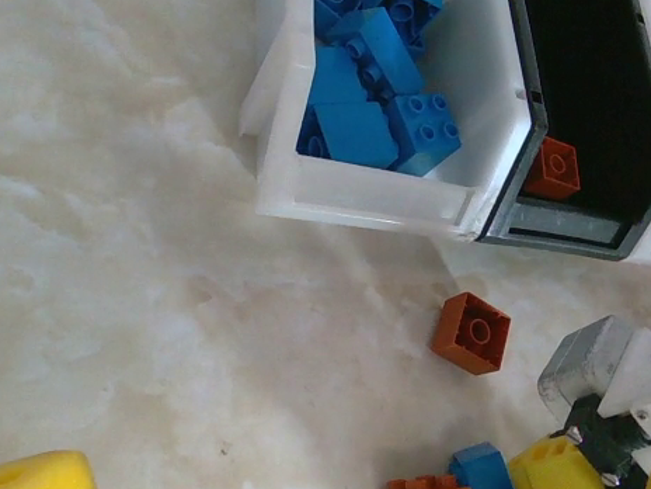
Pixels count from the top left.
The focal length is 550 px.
Guess how far the blue lego at 490,488 is from the lens.
A: 78.4cm
B: 43.5cm
C: 24.2cm
C
Would pixel 323,450 be more than 60cm from the camera in this shot?
A: Yes
B: No
B
Depth of pixel 76,384 from the viewer?
A: 21.5cm
B: 8.0cm
C: 13.1cm
A
Pixel 470,145 is how far from the camera?
A: 28.7cm
B: 47.3cm
C: 17.4cm
A
i need the depth for pixel 575,82
A: 22.1cm
B: 12.9cm
C: 37.9cm
C
